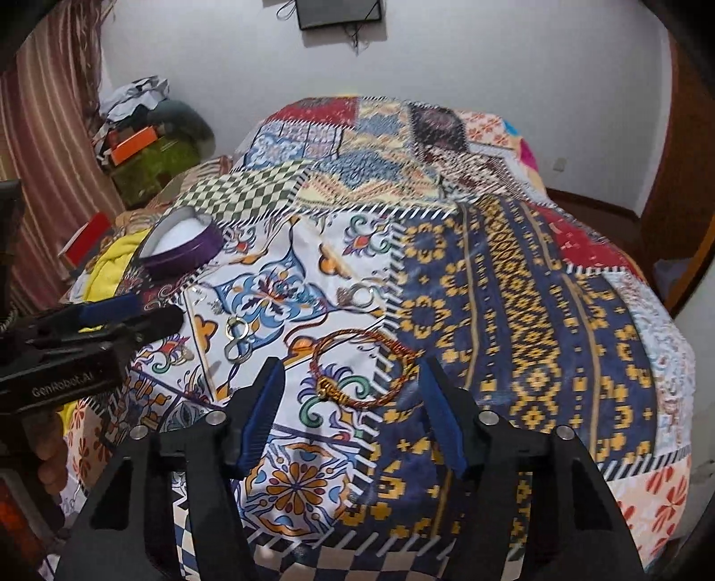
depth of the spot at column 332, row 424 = 15 cm
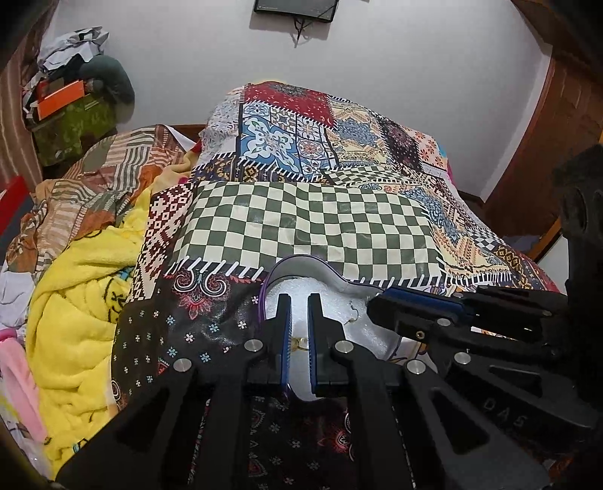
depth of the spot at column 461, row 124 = 127 cm
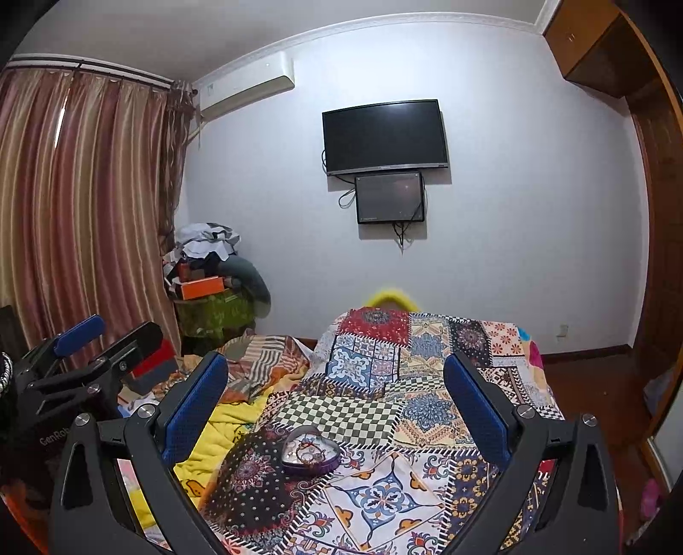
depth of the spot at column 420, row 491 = 30 cm
